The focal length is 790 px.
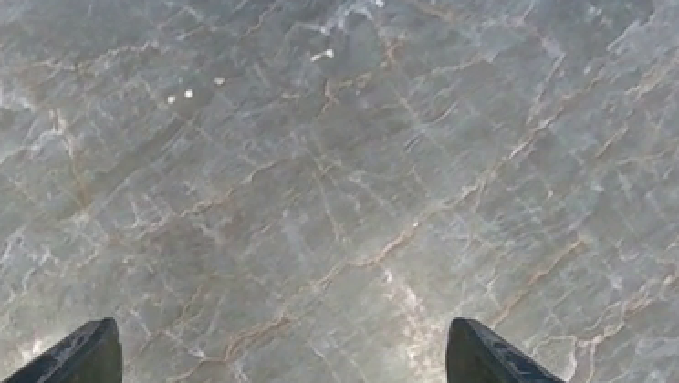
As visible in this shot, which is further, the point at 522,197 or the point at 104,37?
the point at 522,197

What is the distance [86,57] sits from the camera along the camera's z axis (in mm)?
313

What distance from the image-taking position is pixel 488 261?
337mm

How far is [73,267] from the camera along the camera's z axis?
30.1 cm

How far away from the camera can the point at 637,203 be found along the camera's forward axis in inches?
13.98

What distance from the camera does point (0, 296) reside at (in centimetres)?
29.4

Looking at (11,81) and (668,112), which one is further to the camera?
(668,112)

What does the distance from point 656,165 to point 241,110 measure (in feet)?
0.606

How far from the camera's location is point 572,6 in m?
0.360

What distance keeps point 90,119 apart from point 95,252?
53mm

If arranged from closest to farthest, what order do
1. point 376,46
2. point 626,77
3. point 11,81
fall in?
1. point 11,81
2. point 376,46
3. point 626,77

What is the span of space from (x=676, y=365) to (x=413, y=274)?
0.412 ft

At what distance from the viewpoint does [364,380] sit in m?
0.320

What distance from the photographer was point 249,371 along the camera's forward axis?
0.311 m

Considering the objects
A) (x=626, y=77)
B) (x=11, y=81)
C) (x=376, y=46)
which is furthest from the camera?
(x=626, y=77)

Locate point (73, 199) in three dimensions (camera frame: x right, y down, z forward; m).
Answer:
(-0.105, 0.003, 0.305)

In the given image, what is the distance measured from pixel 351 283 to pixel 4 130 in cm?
15.0

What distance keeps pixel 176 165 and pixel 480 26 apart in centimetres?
14.4

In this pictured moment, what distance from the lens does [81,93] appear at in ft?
1.018

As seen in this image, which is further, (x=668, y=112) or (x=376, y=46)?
(x=668, y=112)

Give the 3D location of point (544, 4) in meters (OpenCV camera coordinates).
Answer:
(0.089, -0.081, 0.357)

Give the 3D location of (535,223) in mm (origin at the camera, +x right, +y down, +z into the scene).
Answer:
(83, 14, 344)

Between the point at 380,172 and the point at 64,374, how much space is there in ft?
0.762
